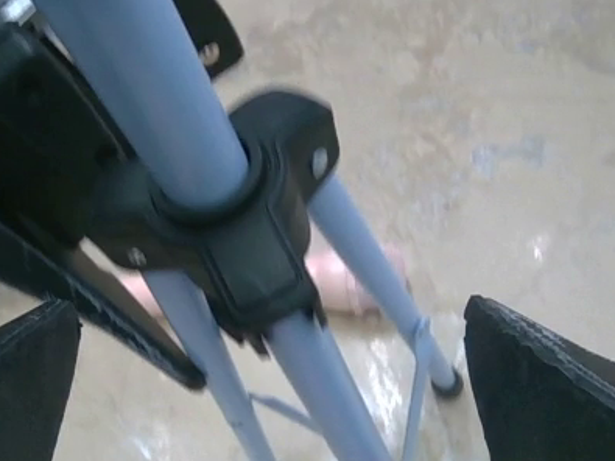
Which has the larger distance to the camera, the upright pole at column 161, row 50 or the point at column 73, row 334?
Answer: point at column 73, row 334
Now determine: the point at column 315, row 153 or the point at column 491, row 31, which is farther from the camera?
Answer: point at column 491, row 31
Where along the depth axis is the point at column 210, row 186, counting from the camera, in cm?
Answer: 14.2
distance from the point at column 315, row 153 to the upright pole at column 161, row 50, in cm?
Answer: 5.5
